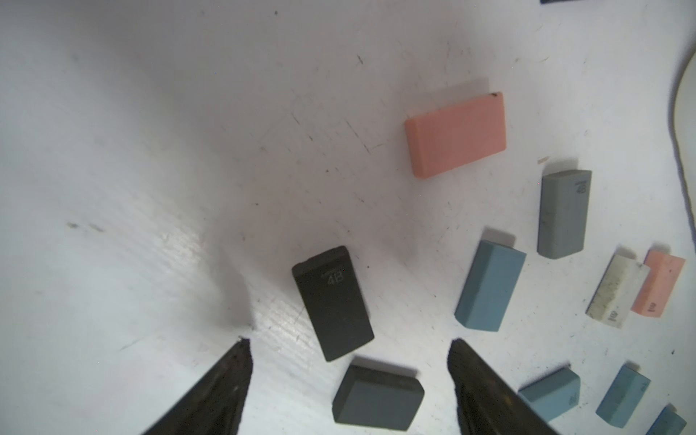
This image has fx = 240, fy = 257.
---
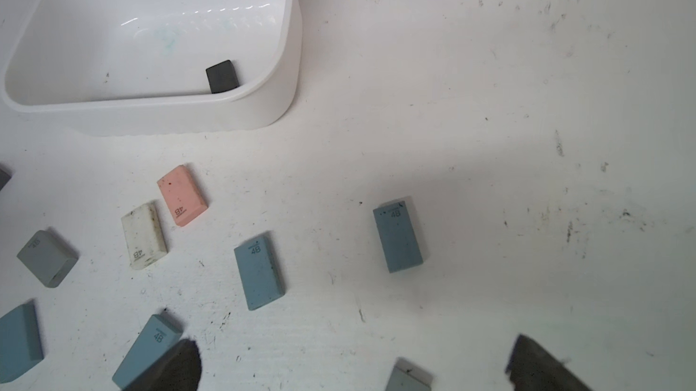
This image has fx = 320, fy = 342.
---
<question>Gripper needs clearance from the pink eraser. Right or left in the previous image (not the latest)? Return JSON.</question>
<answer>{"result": "left"}</answer>
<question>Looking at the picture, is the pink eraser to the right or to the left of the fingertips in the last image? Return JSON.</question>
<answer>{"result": "left"}</answer>
